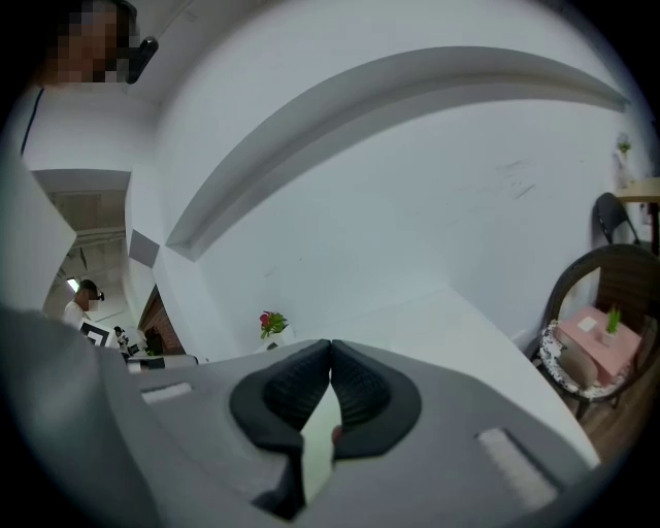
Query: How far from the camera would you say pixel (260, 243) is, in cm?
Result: 65.6 cm
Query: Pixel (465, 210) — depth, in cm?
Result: 40.3 cm
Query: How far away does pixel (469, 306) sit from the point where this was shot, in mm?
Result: 335 mm
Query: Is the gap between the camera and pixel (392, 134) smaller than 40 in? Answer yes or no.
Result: Yes
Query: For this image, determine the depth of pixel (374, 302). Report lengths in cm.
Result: 54.2 cm
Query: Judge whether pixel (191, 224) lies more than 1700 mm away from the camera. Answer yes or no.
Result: No
